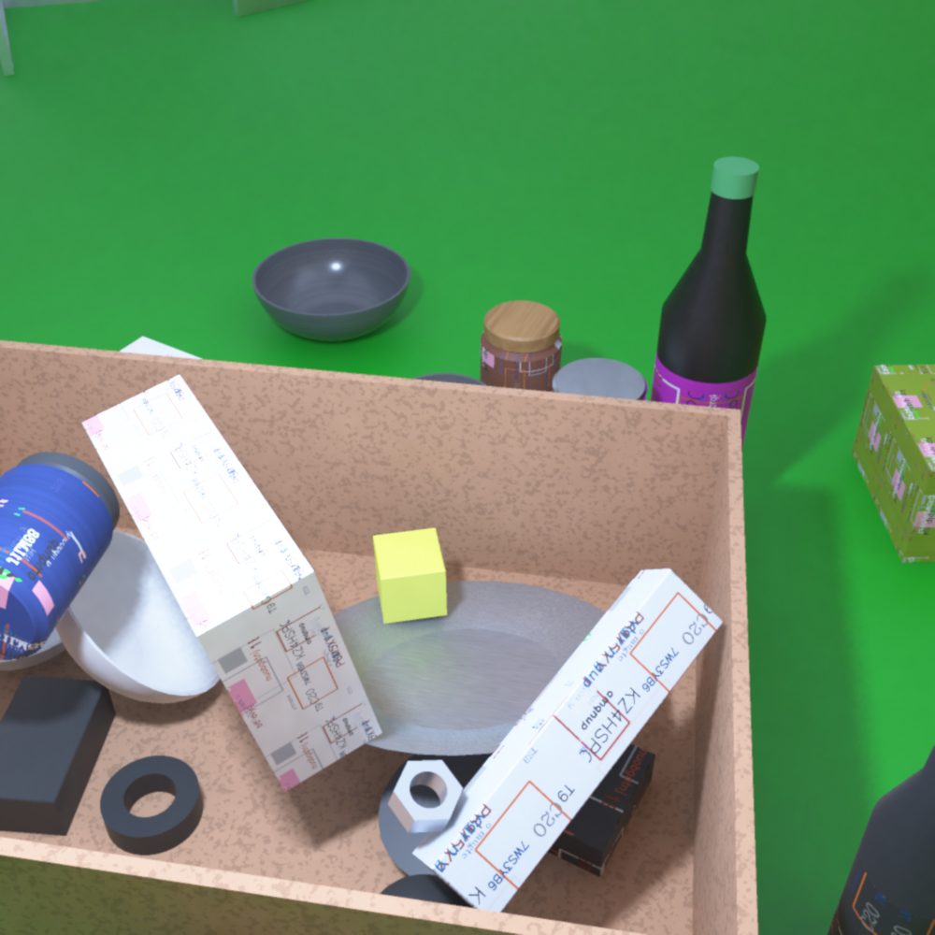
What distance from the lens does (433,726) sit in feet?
2.326

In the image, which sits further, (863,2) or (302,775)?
(863,2)

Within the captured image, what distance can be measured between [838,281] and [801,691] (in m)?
0.600

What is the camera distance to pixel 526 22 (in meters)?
1.942

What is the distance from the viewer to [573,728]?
61.5cm

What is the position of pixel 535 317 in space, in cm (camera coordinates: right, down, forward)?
(5.6, -12.3, 95.7)

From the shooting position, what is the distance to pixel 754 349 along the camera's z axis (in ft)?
2.758

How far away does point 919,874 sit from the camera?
1.781 ft

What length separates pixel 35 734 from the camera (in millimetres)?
737

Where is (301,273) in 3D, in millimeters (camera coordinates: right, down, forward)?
(-175, -204, 1224)

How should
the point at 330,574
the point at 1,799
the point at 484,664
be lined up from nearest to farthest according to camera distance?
the point at 1,799 → the point at 484,664 → the point at 330,574

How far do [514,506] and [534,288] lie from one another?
45.1cm

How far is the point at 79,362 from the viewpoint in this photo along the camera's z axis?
844 mm

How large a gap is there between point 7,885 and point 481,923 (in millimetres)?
223

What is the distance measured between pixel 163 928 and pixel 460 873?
0.146 meters

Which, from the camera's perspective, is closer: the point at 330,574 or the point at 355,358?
the point at 330,574

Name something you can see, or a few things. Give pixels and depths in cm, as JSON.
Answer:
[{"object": "jar", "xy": [48, 543], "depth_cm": 66.3}]

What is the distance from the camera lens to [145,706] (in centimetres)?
79.9
